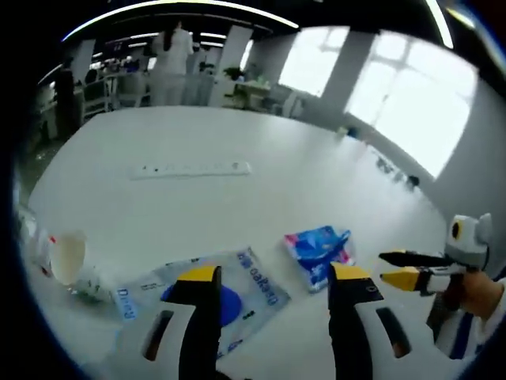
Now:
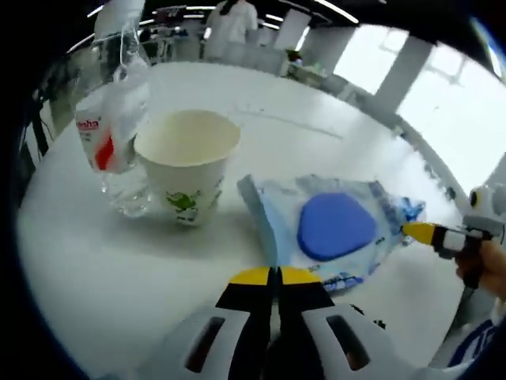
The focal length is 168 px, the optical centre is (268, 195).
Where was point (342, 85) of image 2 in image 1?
[287, 93]
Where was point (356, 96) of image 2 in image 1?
[302, 103]
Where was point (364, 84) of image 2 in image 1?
[308, 88]
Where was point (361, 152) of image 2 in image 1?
[270, 184]
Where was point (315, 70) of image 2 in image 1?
[259, 84]
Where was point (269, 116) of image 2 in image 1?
[161, 177]
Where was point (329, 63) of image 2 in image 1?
[273, 74]
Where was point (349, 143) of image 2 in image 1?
[256, 178]
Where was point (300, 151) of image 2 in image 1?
[179, 216]
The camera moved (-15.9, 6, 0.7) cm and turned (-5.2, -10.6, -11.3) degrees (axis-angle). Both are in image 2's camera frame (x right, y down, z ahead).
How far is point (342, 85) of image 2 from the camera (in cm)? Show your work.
Same point in image 1: (287, 93)
Lens distortion: too large to triangulate
Estimated depth ≈ 227.1 cm
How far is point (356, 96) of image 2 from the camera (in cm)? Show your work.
Same point in image 1: (302, 103)
Lens distortion: too large to triangulate
Estimated depth ≈ 217.4 cm
